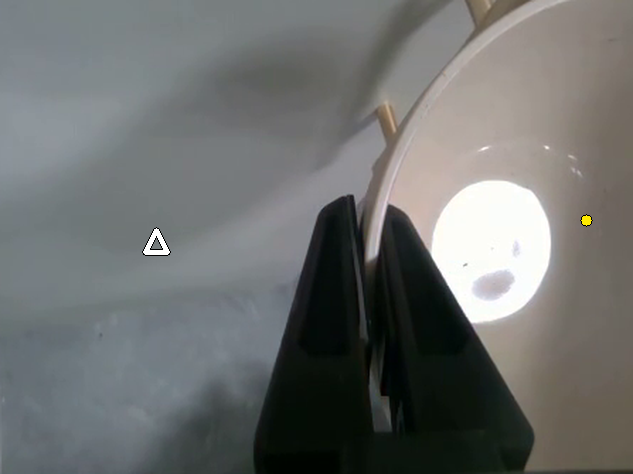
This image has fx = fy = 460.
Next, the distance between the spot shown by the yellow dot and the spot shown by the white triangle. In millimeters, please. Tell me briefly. approx 310 mm
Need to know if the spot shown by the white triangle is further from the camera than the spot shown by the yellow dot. Yes.
